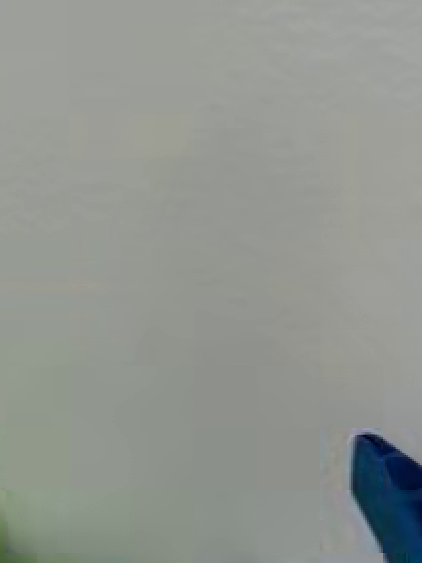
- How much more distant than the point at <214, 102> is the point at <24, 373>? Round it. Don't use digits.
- three inches
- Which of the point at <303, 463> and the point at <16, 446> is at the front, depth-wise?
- the point at <303, 463>
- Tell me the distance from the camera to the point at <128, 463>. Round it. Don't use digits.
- ten inches
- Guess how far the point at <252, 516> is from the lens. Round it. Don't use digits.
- nine inches
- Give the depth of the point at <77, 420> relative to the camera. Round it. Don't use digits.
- ten inches
